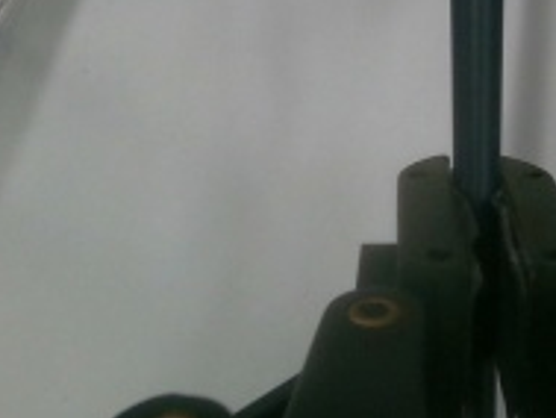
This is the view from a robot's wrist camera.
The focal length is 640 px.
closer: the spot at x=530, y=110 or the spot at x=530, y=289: spot at x=530, y=289
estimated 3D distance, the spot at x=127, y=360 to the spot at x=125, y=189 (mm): 43
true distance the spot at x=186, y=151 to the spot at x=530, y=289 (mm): 119
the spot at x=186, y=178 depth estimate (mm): 173
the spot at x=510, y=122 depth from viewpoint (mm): 160
